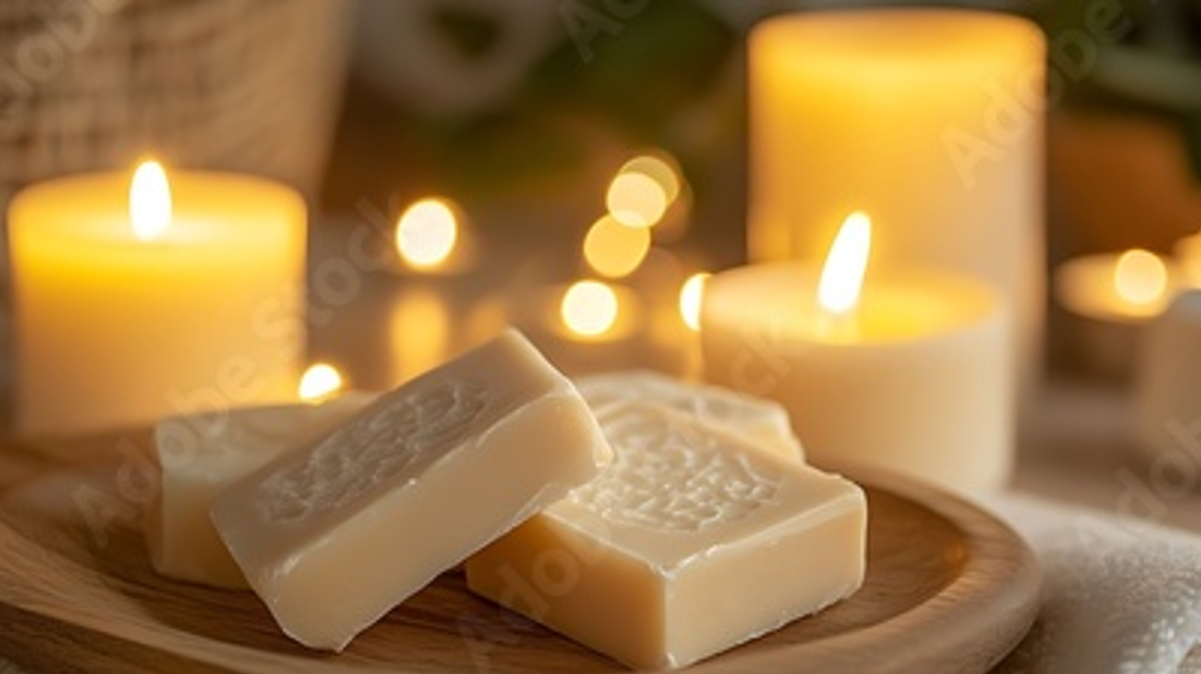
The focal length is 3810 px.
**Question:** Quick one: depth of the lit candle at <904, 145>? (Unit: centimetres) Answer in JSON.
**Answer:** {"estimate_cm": 100.4}

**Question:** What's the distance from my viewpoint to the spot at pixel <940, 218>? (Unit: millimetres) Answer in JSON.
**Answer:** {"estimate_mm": 1011}

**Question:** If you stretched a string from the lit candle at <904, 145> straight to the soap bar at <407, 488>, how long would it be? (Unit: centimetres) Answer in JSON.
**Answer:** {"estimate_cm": 30.0}

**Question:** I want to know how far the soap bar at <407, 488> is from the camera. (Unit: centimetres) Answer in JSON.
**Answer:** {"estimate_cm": 74.0}

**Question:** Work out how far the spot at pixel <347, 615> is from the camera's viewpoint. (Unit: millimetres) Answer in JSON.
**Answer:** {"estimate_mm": 737}

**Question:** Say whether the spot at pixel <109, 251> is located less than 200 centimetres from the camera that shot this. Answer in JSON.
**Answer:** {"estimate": true}

